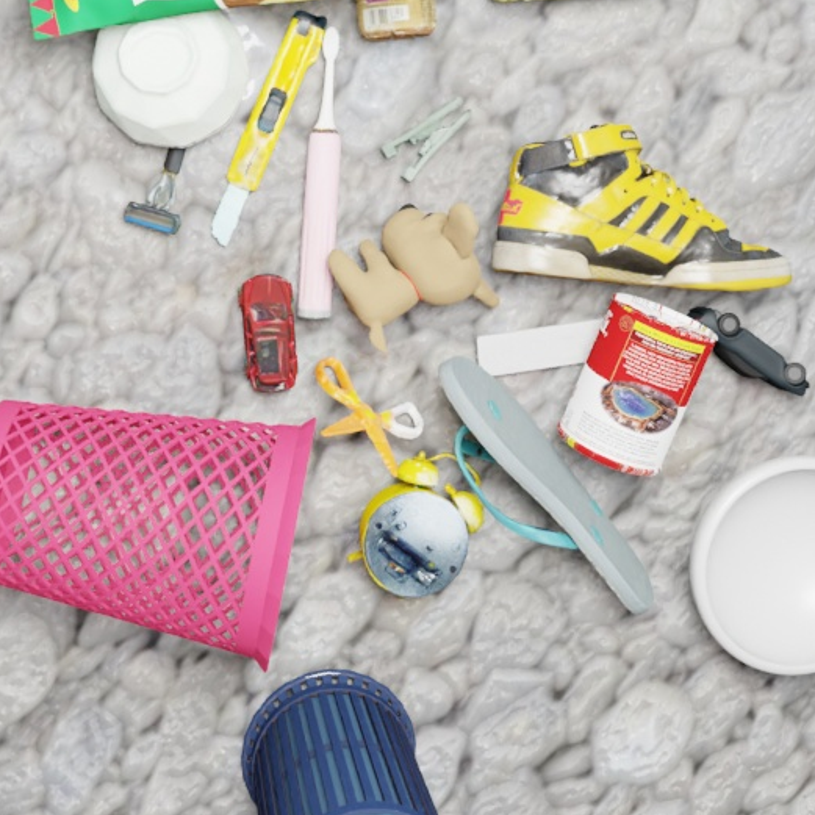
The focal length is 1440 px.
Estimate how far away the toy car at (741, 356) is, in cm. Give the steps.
Opposite edges: (690, 309), (803, 394)
Actual size parallel to the image plane ≈ 11.4 cm
Size in the image = sqrt((803 - 690)^2 + (394 - 309)^2) = 141 px
Depth = focal length * actual size / size in the image = 1440 * 11.4 / 141 = 116.4 cm
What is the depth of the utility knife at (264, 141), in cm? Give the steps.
Opposite edges: (315, 15), (217, 239)
Actual size parallel to the image plane ≈ 18.7 cm
Size in the image = sqrt((315 - 217)^2 + (239 - 15)^2) = 244 px
Depth = focal length * actual size / size in the image = 1440 * 18.7 / 244 = 110.4 cm
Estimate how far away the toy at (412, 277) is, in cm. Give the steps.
Opposite edges: (335, 284), (478, 226)
Actual size parallel to the image plane ≈ 11.6 cm
Size in the image = sqrt((478 - 335)^2 + (284 - 226)^2) = 154 px
Depth = focal length * actual size / size in the image = 1440 * 11.6 / 154 = 108.5 cm
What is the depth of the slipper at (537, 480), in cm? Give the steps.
Opposite edges: (444, 361), (653, 606)
Actual size parallel to the image plane ≈ 25.2 cm
Size in the image = sqrt((653 - 444)^2 + (606 - 361)^2) = 322 px
Depth = focal length * actual size / size in the image = 1440 * 25.2 / 322 = 112.7 cm
